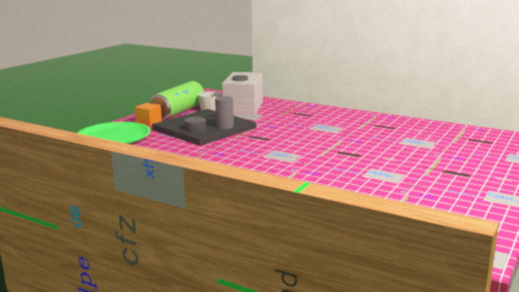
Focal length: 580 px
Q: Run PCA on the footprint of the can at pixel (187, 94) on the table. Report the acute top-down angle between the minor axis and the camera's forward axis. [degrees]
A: 63
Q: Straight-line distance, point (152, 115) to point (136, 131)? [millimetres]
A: 56
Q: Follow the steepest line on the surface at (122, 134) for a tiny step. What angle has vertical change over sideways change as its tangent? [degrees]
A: 0
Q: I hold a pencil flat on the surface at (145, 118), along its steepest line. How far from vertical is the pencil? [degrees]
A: 0
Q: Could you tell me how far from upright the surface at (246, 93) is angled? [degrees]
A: 0
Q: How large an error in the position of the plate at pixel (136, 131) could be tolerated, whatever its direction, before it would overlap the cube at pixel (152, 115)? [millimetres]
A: 17
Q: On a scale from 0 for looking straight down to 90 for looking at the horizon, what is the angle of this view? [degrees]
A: 71
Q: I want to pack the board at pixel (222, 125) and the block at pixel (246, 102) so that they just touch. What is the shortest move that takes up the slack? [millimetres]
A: 19
